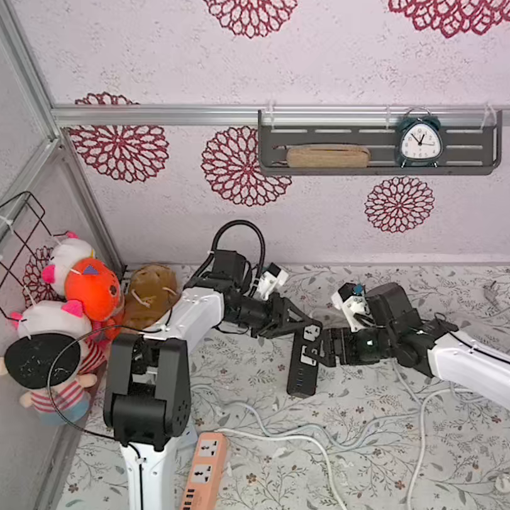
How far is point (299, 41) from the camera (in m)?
0.86
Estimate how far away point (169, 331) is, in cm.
62.5
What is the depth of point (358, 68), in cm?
89.0
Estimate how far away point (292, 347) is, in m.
0.95
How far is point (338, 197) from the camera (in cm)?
112.8
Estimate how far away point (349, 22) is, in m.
0.83
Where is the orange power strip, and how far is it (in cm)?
(199, 497), 83.1 cm
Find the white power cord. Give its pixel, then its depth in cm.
(322, 444), 92.1 cm
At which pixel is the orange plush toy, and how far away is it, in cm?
(94, 292), 92.1 cm
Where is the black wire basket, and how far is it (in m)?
(16, 237), 0.812 m
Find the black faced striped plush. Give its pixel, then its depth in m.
(56, 372), 0.796 m
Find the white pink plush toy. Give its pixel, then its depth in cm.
(70, 251), 97.1 cm
